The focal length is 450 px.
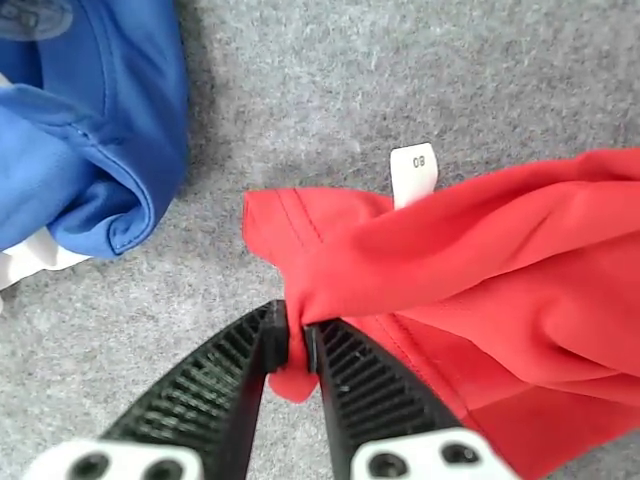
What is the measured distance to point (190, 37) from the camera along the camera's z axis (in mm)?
175

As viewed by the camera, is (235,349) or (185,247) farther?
(185,247)

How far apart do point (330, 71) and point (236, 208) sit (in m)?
0.066

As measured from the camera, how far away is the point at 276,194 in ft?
0.585

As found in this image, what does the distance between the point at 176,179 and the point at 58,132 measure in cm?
4.3

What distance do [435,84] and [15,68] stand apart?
14.1 cm

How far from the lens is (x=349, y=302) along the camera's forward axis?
13.5 centimetres

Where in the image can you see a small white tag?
(413, 172)

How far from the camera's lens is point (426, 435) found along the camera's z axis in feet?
0.257

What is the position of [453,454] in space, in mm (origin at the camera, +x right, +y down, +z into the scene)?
(24, 36, 75)

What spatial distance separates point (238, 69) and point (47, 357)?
159mm

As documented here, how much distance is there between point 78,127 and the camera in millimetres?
122

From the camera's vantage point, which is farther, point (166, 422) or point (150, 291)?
point (150, 291)

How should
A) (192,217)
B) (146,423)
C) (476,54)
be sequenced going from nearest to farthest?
(146,423)
(476,54)
(192,217)

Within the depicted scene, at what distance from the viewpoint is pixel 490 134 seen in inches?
6.83

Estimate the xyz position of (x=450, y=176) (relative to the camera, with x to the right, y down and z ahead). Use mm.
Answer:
(55, -23, 178)

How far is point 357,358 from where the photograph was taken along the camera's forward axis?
106 mm

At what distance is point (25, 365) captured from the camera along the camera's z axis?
21.6 centimetres
